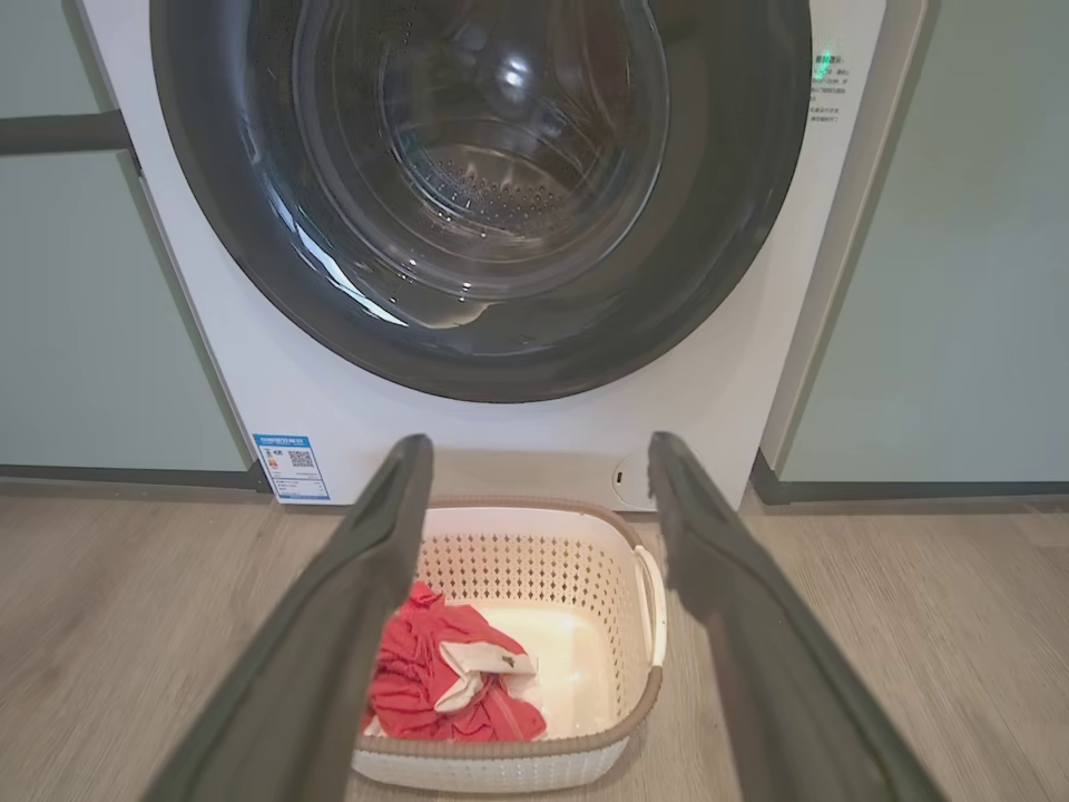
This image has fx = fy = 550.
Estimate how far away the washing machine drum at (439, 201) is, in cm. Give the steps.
Real size ≈ 47.2 cm
Edge pixels: (199, 201), (782, 201)
Size in the image = 782 - 199 = 583 px
Distance = focal length × real size / size in the image = 550 × 47.2 / 583 = 44.5 cm
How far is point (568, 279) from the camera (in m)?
0.517
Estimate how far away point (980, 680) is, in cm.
56.0
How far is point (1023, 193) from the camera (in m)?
0.463
